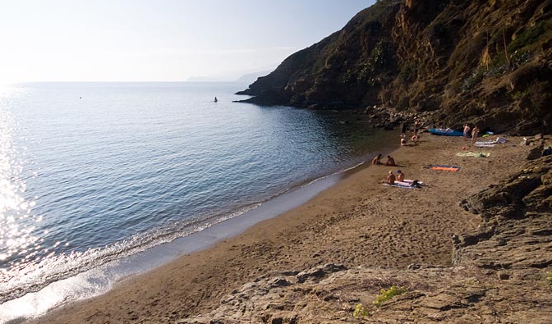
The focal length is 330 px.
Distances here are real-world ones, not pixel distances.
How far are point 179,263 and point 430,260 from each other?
11.3m

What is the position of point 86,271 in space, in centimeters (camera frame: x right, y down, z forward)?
(-941, 547, 1556)

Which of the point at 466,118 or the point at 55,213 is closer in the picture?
the point at 55,213

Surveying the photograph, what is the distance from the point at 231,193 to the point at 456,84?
3557 cm

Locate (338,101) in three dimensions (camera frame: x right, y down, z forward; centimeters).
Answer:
(1476, -1452, 8027)

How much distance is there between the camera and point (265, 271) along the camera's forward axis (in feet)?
46.2

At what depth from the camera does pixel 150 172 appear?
31519 mm

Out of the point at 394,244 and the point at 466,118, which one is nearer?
the point at 394,244

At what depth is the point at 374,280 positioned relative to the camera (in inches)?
370

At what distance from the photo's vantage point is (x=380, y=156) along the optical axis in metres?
32.3

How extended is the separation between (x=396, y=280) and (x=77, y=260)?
51.8 feet

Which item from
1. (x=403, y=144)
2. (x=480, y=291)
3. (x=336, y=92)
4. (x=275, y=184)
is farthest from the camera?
(x=336, y=92)

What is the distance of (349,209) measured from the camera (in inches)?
831

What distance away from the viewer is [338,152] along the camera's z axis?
3907cm

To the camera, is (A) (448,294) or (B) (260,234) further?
(B) (260,234)

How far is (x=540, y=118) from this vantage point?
1252 inches

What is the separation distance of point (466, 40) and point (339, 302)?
5259 cm

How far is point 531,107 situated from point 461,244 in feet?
91.0

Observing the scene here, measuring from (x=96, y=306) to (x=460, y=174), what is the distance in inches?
973

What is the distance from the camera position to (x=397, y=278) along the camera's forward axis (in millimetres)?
9381

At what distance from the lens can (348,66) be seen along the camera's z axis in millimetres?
79813

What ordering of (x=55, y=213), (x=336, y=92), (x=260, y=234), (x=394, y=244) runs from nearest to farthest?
(x=394, y=244)
(x=260, y=234)
(x=55, y=213)
(x=336, y=92)

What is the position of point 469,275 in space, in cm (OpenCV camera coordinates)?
(521, 308, 906)
